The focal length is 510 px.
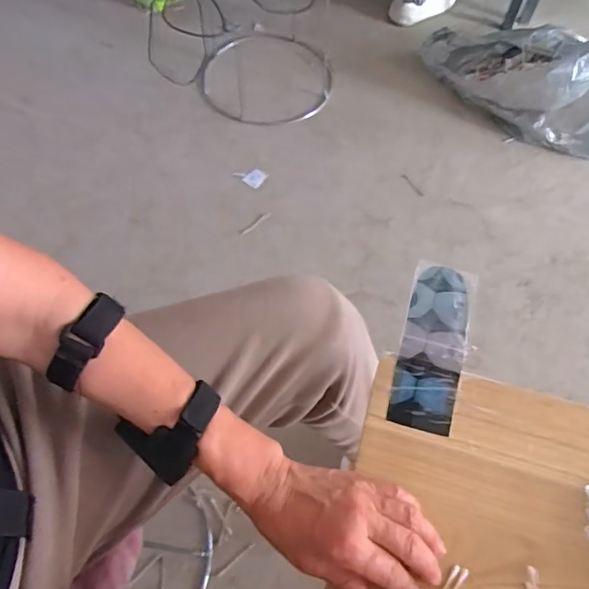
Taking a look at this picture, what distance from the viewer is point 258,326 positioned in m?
0.491

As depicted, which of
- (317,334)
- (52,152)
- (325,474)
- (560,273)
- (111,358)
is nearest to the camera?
(111,358)

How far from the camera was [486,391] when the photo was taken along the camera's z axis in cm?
47.2

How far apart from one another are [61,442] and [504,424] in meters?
0.388

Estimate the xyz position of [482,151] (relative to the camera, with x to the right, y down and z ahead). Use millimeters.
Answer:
(478, -361, 1278)

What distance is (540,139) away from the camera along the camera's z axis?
1296 mm

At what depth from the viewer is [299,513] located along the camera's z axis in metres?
0.378

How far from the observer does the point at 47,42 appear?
1423 millimetres

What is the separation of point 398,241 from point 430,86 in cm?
49.6

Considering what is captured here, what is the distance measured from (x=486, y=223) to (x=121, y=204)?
2.804ft

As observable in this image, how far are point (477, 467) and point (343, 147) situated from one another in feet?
3.233

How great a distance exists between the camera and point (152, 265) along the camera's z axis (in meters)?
1.144

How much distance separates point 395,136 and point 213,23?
0.583 m

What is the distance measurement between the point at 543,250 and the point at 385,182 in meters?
0.403

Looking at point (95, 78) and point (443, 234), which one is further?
point (95, 78)

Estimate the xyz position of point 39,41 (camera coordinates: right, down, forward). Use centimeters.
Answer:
(-68.0, -67.6, 143.1)

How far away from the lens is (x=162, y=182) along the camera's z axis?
122.7 centimetres

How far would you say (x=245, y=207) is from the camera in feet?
3.960

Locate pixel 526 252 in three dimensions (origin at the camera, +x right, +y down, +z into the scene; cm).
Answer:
(53.5, -9.4, 114.0)

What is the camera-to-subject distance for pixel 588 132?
127.1 centimetres

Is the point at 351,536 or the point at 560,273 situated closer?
the point at 351,536

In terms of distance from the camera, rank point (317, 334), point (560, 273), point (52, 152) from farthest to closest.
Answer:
point (52, 152) > point (560, 273) > point (317, 334)

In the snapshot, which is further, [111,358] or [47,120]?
[47,120]
